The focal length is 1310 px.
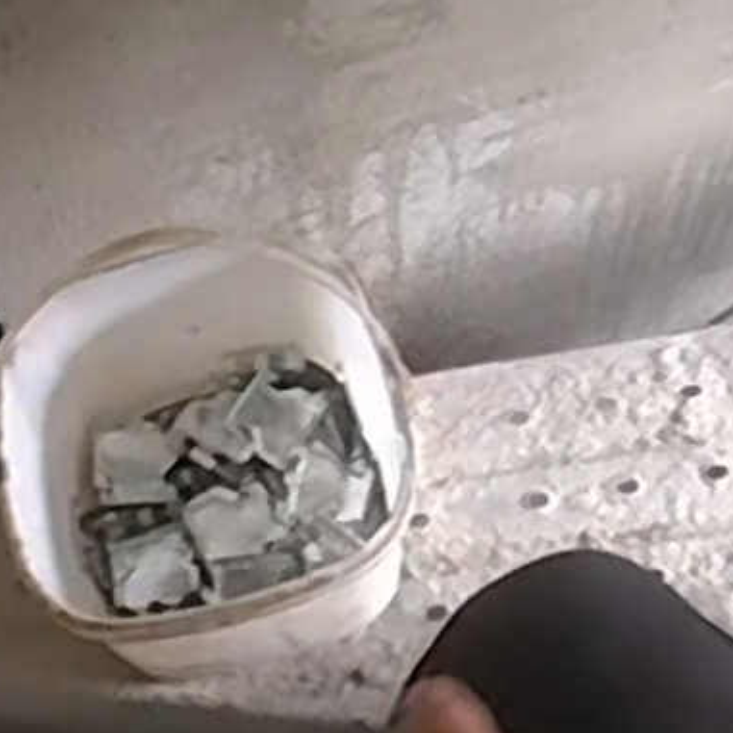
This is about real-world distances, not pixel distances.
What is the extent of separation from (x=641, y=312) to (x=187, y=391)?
0.638m

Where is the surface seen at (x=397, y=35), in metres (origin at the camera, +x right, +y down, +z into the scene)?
(0.021, -0.221, 0.860)

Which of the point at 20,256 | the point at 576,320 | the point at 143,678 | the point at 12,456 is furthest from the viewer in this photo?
the point at 576,320

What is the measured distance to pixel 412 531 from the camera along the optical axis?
870mm

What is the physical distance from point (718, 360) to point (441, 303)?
35.4 centimetres

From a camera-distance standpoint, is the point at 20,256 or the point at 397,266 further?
the point at 397,266

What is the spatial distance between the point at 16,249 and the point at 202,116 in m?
0.160

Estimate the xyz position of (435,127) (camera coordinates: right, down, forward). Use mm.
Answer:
(52, -179, 972)

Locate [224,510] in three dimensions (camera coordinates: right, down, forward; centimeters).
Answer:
(-9.2, 9.2, 85.1)

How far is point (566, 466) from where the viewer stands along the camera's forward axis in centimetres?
88.5

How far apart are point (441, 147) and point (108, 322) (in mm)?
319

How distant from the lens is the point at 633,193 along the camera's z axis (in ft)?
3.833

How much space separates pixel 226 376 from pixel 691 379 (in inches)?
12.55

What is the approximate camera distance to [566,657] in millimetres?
529

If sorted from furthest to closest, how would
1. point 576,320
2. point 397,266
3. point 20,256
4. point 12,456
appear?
point 576,320 > point 397,266 > point 20,256 > point 12,456

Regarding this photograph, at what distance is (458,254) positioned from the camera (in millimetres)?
1142

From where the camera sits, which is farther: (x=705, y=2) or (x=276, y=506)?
(x=705, y=2)

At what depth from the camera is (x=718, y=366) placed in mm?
907

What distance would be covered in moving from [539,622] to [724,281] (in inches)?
36.75

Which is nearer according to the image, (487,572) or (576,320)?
(487,572)

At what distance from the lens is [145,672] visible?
0.816 meters

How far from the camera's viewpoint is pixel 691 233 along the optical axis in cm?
125.4

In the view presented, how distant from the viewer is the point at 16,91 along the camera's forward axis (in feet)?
2.530
